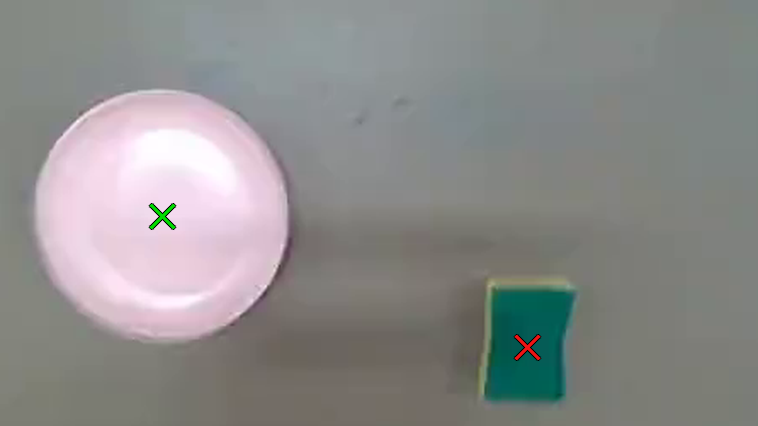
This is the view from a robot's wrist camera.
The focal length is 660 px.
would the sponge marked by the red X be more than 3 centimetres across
yes
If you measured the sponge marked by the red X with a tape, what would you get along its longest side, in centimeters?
10.3 centimetres
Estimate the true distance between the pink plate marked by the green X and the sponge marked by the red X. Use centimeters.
31.9 centimetres
